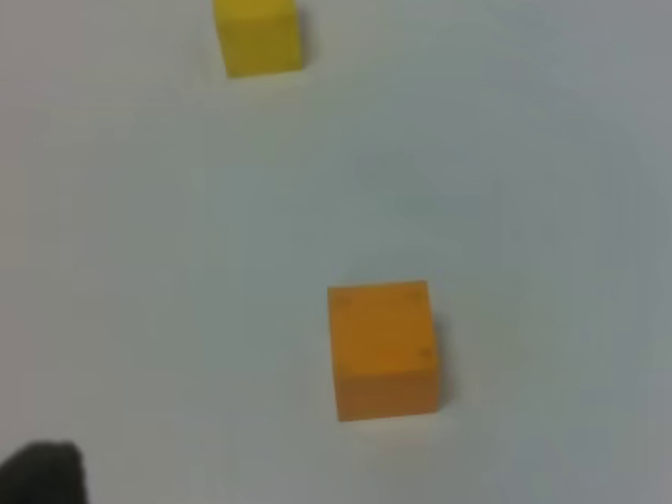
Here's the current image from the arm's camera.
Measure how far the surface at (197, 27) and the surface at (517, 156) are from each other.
about 18.7 cm
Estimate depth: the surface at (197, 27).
about 52.4 cm
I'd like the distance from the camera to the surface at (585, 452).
about 37.1 cm
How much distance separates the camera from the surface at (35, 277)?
about 42.5 cm
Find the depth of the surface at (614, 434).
about 37.5 cm
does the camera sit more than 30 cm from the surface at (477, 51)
yes
